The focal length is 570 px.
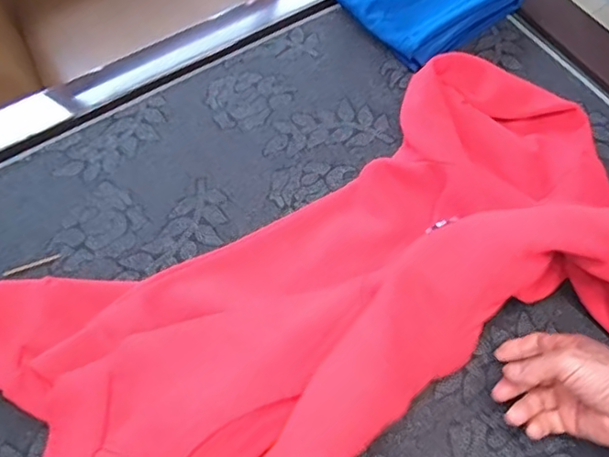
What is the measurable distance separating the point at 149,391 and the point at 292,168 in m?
0.273

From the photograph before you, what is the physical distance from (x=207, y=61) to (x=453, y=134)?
33.9 cm

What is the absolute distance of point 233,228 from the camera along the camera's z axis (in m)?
0.638

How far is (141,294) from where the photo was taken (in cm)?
59.5

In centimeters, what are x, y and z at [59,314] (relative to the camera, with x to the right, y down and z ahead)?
(-22.3, 7.9, 59.4)

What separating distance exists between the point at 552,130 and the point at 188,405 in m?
0.445

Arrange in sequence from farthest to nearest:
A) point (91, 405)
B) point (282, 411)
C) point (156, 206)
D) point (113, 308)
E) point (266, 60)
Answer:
point (266, 60), point (156, 206), point (113, 308), point (91, 405), point (282, 411)

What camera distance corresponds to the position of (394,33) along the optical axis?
68.6cm

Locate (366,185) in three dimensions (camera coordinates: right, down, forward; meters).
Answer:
(0.068, -0.046, 0.610)

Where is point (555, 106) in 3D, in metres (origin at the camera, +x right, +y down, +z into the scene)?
(0.283, -0.138, 0.604)

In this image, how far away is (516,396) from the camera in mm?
473

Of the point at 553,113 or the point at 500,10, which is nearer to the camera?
the point at 553,113

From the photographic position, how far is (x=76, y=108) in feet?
2.455

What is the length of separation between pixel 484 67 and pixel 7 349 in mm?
553

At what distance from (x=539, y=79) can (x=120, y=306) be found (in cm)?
53.0

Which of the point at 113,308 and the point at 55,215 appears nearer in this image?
the point at 113,308

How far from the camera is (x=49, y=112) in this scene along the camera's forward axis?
2.459 feet

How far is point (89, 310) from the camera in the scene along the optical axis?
1.942 feet

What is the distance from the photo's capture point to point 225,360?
52.8 cm

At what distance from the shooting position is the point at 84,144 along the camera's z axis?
0.719m

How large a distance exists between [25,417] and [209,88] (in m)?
0.395

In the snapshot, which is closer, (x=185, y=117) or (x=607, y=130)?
(x=607, y=130)

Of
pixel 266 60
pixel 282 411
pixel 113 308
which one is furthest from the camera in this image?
pixel 266 60
